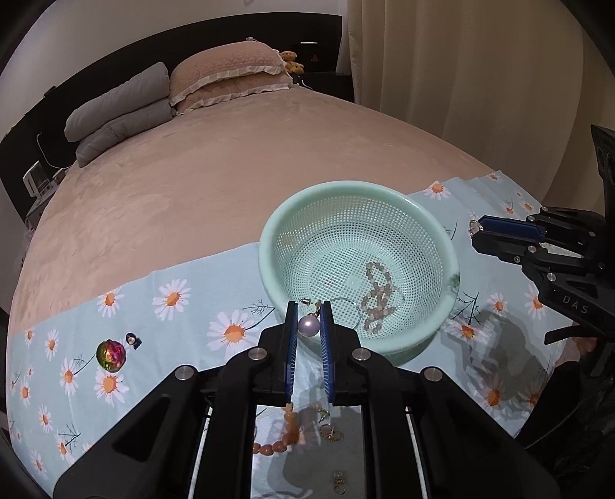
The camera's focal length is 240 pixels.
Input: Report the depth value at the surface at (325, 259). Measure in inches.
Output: About 12.2 inches.
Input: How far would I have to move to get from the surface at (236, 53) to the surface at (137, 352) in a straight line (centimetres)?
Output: About 141.0 centimetres.
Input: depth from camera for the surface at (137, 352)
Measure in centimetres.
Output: About 22.1 centimetres.
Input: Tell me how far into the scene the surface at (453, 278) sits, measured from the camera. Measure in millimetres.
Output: About 207 millimetres.
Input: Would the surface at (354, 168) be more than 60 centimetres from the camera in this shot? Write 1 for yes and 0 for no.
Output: 0
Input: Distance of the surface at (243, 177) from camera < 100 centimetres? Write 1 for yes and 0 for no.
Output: 1
